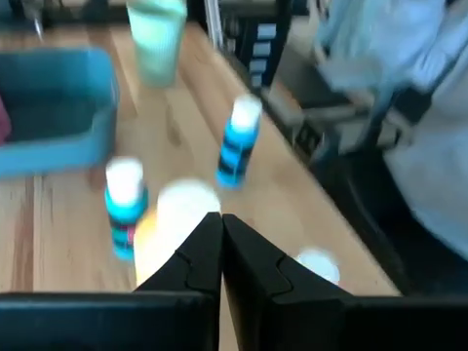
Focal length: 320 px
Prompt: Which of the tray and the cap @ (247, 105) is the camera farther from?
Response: The tray

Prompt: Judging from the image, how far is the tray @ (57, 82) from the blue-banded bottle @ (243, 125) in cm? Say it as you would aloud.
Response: Twenty-five centimetres

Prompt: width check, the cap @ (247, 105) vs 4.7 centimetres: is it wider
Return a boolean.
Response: False

